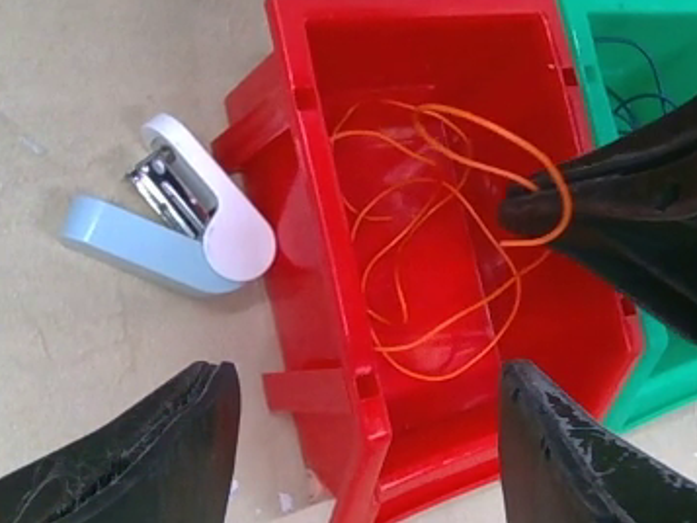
Input: distance from camera to the surface at (18, 30)? No need to be exact. Tell me briefly.
Output: About 30 centimetres.
Input: How far away from the viewer does the surface at (303, 12) sit? No need to be exact. Tell me briefly.
Output: Estimated at 26 centimetres.
Input: Estimate the distance between the camera and the surface at (430, 406). No need to be exact. Tell me briefly.
Output: About 35 centimetres from the camera.
Input: Find the depth of the surface at (299, 434). No need to be exact. Tell me briefly.
Output: 32 centimetres, roughly.
Input: How far away from the viewer does the surface at (330, 334) sit? No need to be exact. Answer in a sentence.
Output: I'd say 27 centimetres.
Input: which is nearer, the surface at (24, 350) or the surface at (520, 508)
Answer in a sentence.
Output: The surface at (520, 508) is closer.
